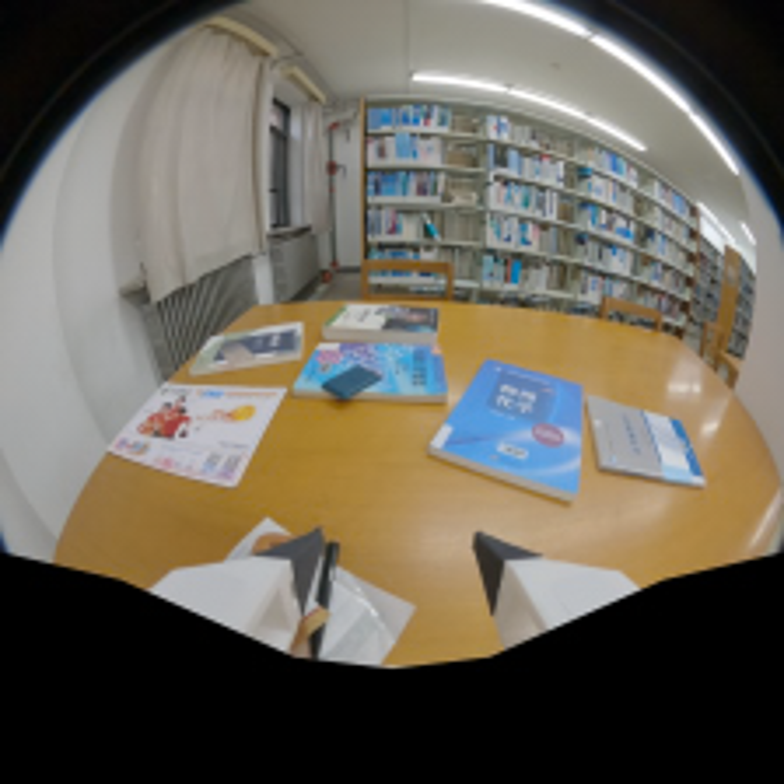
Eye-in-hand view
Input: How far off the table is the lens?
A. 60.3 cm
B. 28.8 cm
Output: B.
